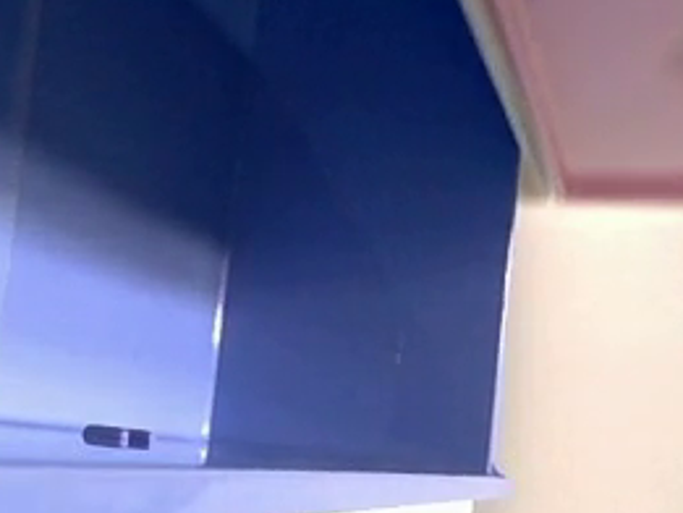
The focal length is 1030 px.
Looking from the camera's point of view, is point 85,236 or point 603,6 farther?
point 85,236

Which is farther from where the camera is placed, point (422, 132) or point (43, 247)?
point (422, 132)

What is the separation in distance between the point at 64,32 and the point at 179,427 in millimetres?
96

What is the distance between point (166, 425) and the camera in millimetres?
233

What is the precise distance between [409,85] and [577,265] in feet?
1.692

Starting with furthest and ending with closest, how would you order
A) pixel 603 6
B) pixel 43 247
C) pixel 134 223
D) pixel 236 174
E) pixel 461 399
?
pixel 236 174 > pixel 461 399 > pixel 134 223 > pixel 43 247 > pixel 603 6

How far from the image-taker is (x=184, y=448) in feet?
0.784

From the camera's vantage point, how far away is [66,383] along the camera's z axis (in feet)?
0.635

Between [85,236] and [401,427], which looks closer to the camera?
[85,236]

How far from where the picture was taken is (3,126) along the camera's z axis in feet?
0.567

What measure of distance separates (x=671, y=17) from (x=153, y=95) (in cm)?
11.0

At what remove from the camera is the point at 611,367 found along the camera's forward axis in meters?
0.724

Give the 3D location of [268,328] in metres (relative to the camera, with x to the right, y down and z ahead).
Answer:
(-0.018, 0.018, 0.252)

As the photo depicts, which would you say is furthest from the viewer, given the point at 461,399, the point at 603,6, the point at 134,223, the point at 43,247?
the point at 461,399

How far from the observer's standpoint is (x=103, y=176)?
0.204 metres

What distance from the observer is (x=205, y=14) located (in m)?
0.241

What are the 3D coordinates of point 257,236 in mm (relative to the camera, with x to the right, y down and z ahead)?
(-21, -5, 256)

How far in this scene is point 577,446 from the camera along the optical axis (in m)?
0.720

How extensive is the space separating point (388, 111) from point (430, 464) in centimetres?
8.2

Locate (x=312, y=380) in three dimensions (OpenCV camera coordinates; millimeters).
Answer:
(-7, 30, 246)

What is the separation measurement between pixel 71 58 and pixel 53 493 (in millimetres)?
143

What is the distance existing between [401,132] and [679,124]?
7.1 centimetres

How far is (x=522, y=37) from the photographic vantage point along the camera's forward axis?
0.156 m
